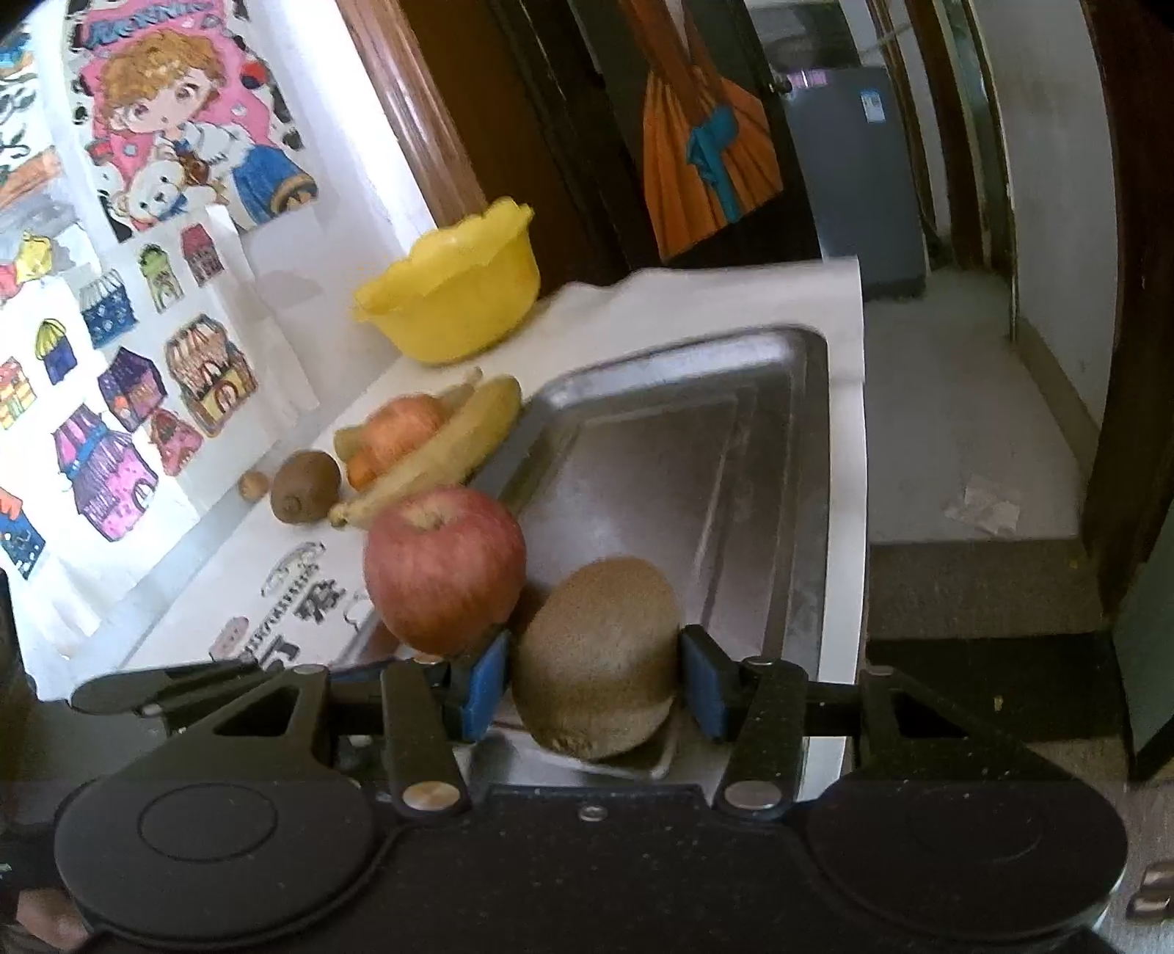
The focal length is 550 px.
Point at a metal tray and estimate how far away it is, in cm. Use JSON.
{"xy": [687, 459], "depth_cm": 26.9}
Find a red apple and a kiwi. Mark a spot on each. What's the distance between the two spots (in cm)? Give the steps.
Red apple: at (446, 551), depth: about 19.8 cm
Kiwi: at (593, 677), depth: about 11.8 cm
Difference across the image: about 5.8 cm
Depth difference = 19.8 - 11.8 = 8.0 cm
Straight-line distance = sqrt(difference across the image^2 + depth difference^2) = sqrt(5.8^2 + 8.0^2) = 9.9 cm
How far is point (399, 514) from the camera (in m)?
0.22
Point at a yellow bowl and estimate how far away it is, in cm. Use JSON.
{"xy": [462, 289], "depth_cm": 45.2}
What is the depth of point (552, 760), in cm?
16.9
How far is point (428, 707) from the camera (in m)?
0.08
